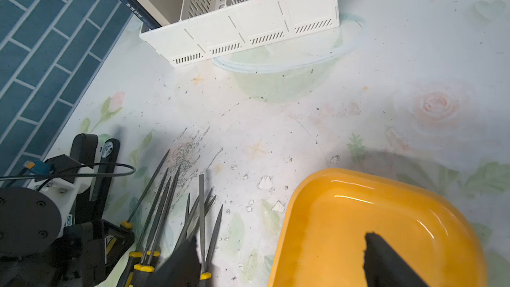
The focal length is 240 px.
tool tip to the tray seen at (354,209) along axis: 14.1 cm
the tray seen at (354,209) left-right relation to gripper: right
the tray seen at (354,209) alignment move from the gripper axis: 9.3 cm to the right / 13.5 cm down
